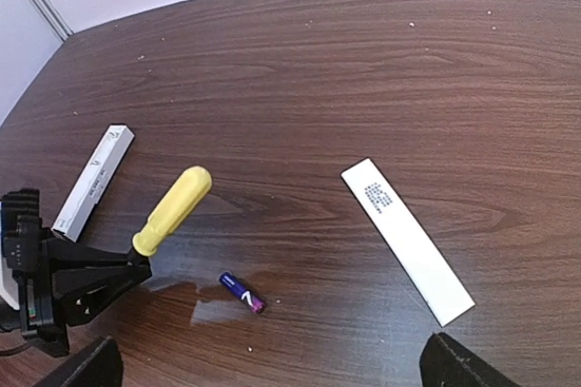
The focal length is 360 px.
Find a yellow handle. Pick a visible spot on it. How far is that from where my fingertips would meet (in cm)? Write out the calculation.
Where the fingertips would meet: pixel (272, 362), depth: about 9.2 cm
Yellow handle: pixel (192, 186), depth: about 21.1 cm
Ahead = object depth - fingertip depth = 21.1 - 9.2 = 11.9 cm
Right of the fingertips: about -4.6 cm
Down from the fingertips: about -4.5 cm
Straight-line distance = sqrt(ahead^2 + right^2 + down^2) = sqrt(11.9^2 + (-4.6)^2 + (-4.5)^2) = 13.5 cm
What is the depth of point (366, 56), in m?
0.39
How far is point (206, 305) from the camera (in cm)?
27.3
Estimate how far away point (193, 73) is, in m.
0.46
